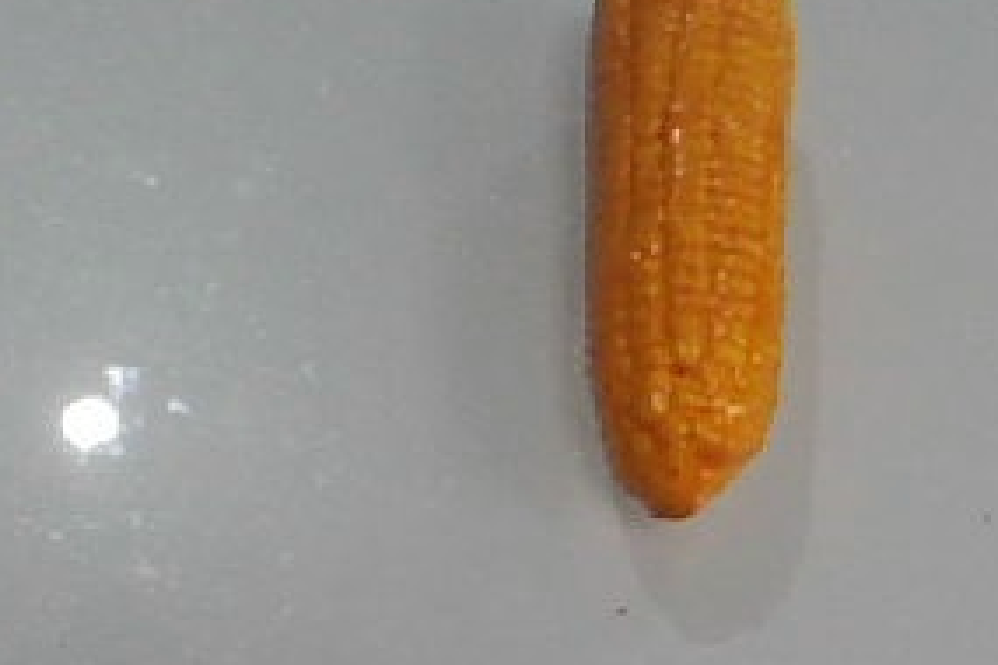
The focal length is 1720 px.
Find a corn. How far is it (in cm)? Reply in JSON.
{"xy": [691, 15], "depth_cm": 35.9}
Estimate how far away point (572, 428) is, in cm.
36.4
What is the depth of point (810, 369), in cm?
37.2
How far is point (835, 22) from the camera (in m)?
0.415
